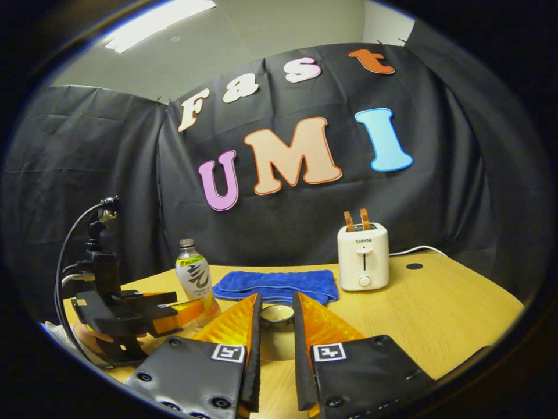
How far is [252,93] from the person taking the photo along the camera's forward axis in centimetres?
87.4

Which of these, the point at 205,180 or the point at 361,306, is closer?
the point at 361,306

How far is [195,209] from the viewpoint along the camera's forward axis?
3.135 ft

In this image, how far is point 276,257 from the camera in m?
0.802

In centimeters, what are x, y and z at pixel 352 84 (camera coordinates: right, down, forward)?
(35.7, -69.6, 65.3)

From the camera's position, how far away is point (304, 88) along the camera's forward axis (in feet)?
2.498

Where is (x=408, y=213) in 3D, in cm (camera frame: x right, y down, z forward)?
(46.3, 1.4, 54.9)

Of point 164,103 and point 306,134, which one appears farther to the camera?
point 164,103

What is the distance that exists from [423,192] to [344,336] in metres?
0.668

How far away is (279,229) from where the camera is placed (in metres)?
0.791

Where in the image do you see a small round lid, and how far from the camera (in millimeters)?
[277, 314], 114 millimeters

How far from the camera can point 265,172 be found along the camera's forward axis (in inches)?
31.70

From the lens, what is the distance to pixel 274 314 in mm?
114

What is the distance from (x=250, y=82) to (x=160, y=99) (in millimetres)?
1091

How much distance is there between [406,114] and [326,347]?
0.866m

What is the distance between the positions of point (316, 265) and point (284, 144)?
0.594m

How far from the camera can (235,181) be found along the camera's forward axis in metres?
0.868

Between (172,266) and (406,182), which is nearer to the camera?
(406,182)
